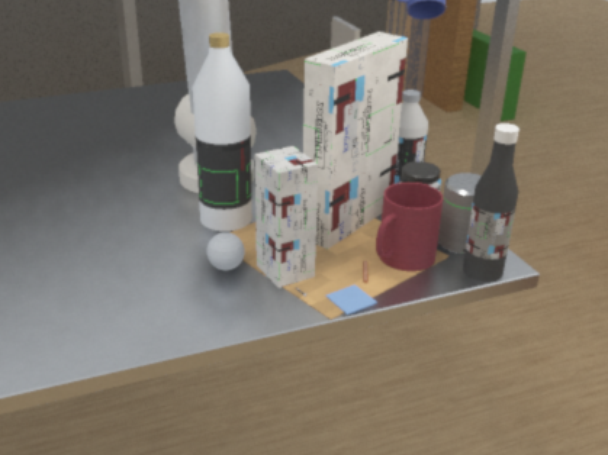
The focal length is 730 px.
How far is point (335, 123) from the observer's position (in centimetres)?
105.8

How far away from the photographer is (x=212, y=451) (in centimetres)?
189.3

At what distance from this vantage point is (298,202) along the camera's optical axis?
3.308 ft

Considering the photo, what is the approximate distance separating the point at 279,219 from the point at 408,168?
0.296m

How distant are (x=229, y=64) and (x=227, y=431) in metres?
1.178

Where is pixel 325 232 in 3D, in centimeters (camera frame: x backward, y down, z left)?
(-114.5, 0.8, -3.4)

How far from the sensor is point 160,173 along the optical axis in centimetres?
139.4

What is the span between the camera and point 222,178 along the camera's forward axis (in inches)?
45.45

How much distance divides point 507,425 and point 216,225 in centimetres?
119.5

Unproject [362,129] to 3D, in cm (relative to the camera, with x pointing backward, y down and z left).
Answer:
(-112.1, -14.9, -8.8)

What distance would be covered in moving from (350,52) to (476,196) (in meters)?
0.275

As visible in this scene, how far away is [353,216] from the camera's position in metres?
1.188

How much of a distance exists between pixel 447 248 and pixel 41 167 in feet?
2.599

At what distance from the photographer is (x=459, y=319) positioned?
7.929ft

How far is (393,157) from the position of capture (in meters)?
1.231

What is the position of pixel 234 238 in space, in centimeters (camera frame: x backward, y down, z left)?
(-108.2, 1.6, 10.3)

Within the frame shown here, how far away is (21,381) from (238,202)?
451 mm

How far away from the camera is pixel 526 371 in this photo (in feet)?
7.214
